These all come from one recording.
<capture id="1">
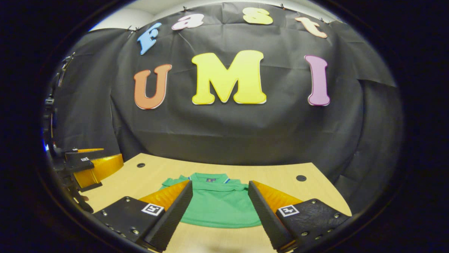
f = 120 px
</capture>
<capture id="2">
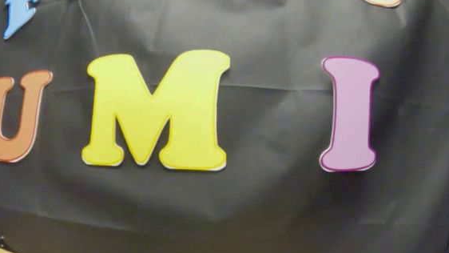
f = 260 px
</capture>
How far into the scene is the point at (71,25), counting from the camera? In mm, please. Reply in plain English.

Close to 622 millimetres.

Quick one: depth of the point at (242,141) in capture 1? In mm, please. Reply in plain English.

588 millimetres or so.

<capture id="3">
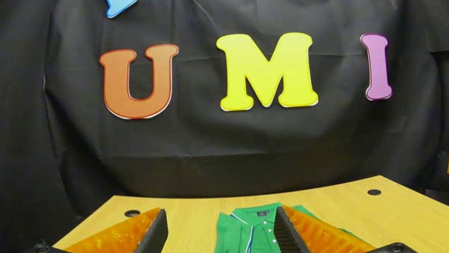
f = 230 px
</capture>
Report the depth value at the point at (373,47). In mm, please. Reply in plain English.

That's 736 millimetres.

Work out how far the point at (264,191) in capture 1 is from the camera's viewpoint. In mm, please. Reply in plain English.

Its depth is about 111 millimetres.

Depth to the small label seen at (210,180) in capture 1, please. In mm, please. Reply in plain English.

Around 476 millimetres.

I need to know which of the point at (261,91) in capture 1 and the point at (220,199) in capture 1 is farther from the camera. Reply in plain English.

The point at (261,91) in capture 1 lies farther out.

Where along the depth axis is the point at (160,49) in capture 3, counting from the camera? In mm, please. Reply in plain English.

Roughly 774 millimetres.

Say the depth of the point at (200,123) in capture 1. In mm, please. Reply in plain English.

It's roughly 594 millimetres from the lens.

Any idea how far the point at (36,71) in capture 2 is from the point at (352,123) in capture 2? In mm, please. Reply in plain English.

Straight line: 895 millimetres.

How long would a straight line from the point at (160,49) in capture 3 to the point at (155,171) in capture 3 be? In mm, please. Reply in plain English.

It comes to 512 millimetres.

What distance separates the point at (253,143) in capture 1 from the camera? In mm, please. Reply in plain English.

Its depth is about 586 millimetres.

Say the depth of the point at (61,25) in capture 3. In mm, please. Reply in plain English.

Its depth is about 682 millimetres.

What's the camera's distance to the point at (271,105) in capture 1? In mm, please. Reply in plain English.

Approximately 538 millimetres.

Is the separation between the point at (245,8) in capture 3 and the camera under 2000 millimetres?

Yes

